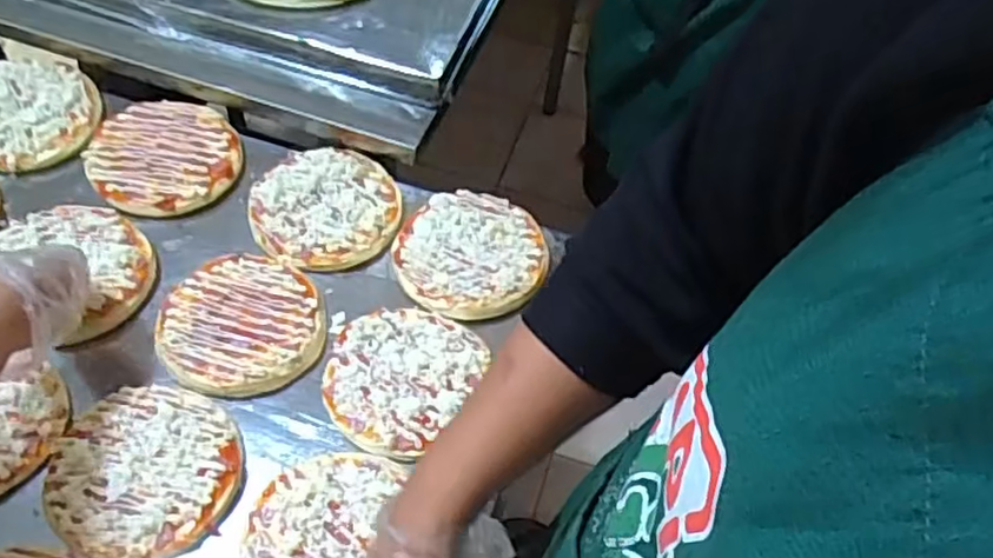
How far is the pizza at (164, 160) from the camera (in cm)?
79.8
